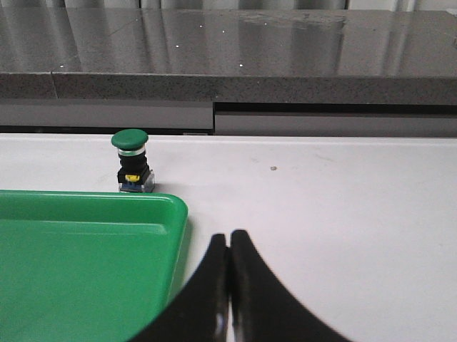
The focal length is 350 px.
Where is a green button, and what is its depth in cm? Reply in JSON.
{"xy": [127, 139], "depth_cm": 37.2}
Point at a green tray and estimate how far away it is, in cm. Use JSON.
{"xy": [88, 258], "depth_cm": 32.9}
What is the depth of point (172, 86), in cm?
49.8
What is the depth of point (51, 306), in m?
0.284
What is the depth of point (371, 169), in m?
0.465
